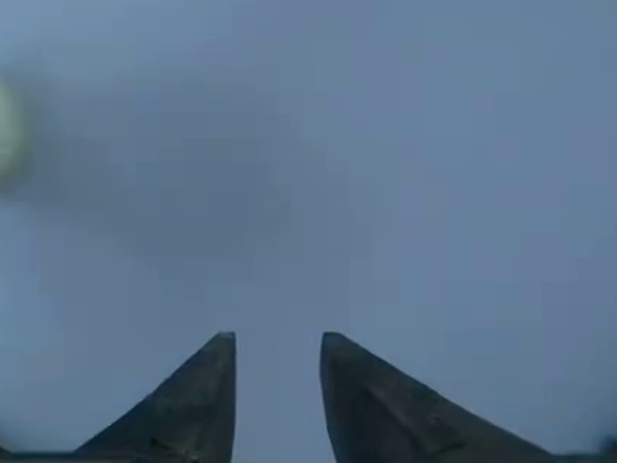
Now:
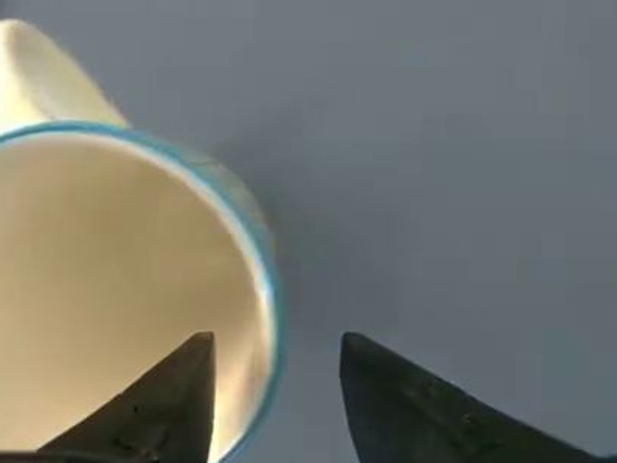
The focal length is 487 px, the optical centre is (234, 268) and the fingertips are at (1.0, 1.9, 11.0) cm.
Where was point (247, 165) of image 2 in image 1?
[22, 85]
